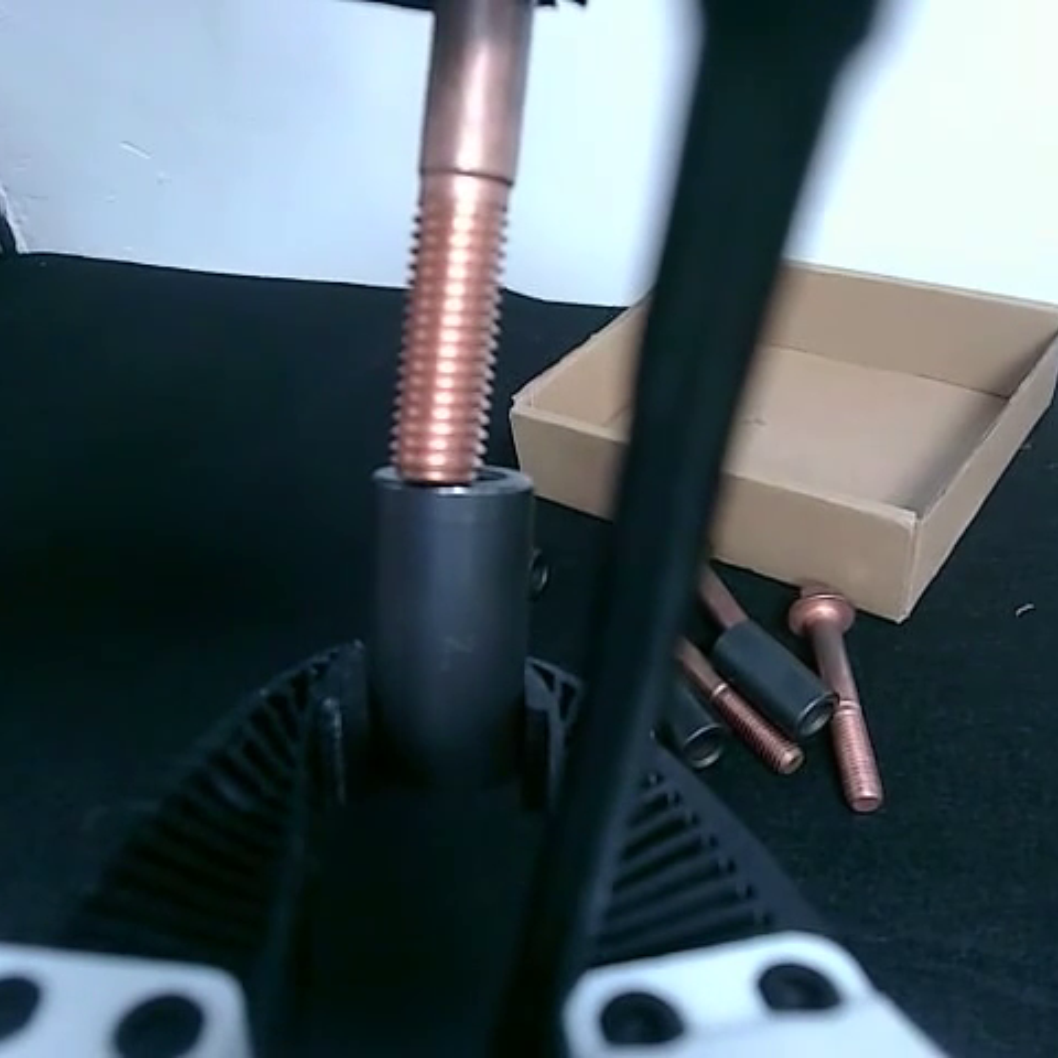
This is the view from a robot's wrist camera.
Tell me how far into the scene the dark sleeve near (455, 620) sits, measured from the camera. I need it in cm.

11.6cm

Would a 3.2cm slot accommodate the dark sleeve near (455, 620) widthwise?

yes

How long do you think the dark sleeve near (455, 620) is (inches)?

1.4in

